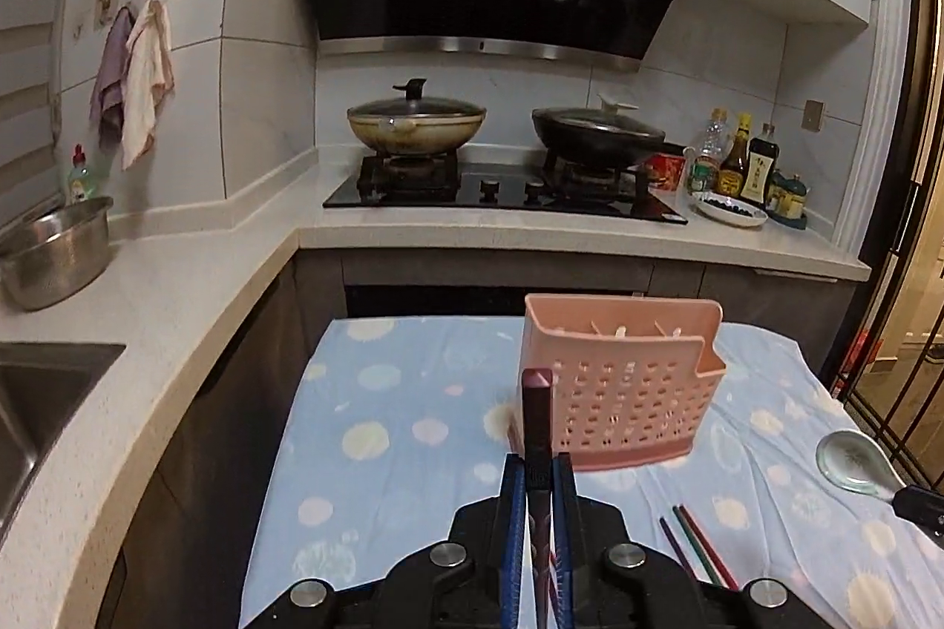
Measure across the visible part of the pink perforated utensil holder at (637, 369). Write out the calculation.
Actual size ≈ 15.7 cm
Opposite edges: (621, 467), (624, 296)
Size in the image = √((624 - 621)² + (467 - 296)²) = 171 px
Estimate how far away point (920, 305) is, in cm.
203.7
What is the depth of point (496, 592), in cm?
6.8
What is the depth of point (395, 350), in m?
0.518
